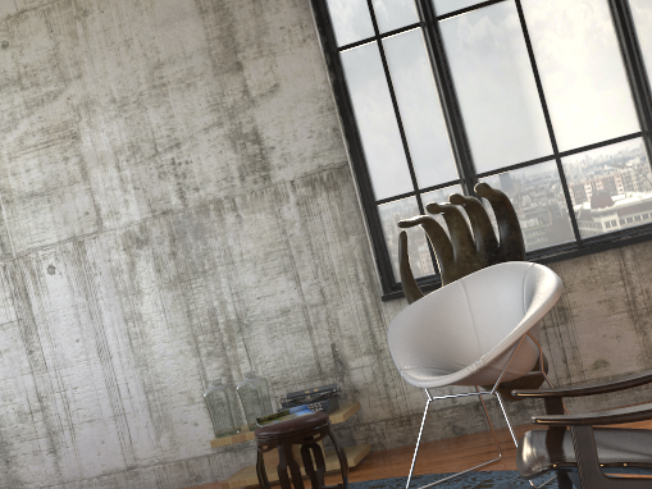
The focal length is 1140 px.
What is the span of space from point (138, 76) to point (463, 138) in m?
2.24

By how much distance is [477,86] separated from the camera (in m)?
7.30

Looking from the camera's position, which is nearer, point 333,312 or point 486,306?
point 486,306

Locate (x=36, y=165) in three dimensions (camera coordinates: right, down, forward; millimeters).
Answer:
(-2058, -562, 7945)

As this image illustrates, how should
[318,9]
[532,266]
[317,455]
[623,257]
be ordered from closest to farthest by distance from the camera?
[532,266]
[317,455]
[623,257]
[318,9]

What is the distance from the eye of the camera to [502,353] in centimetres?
541

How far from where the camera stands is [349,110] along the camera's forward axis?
24.6 feet

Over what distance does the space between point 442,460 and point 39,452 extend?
10.1ft

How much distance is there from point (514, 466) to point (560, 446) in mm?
1698

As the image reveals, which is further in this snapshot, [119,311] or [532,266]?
[119,311]

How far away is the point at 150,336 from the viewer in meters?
7.78

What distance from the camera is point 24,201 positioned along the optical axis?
26.2 feet

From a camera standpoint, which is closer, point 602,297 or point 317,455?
point 317,455

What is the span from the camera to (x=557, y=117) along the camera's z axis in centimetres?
719

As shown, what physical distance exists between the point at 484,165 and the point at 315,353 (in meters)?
1.63

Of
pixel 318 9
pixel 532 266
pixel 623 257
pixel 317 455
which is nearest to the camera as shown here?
pixel 532 266

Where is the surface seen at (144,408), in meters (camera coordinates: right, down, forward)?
(-1.26, 1.15, 7.81)

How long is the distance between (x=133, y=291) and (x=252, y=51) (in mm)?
1831

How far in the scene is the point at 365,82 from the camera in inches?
294

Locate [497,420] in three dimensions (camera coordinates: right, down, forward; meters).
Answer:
(1.07, 1.10, 7.23)

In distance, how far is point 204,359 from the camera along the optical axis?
7686mm

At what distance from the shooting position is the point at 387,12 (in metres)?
7.42

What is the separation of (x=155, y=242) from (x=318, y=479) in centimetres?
220
